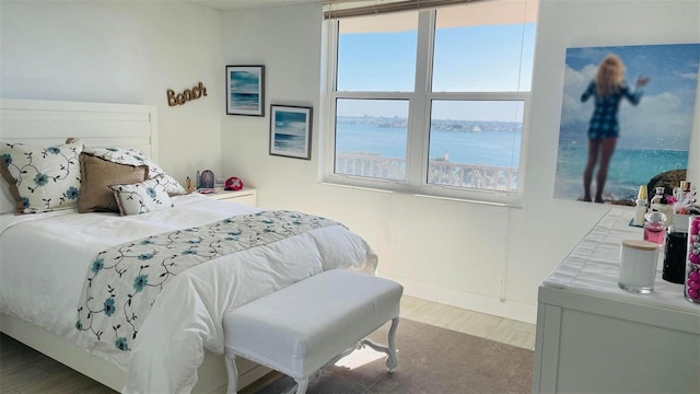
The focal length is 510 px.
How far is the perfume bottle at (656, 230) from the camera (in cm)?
158.6
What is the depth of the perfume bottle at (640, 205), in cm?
203.9
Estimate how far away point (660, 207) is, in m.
1.838
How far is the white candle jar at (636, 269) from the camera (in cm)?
122.3
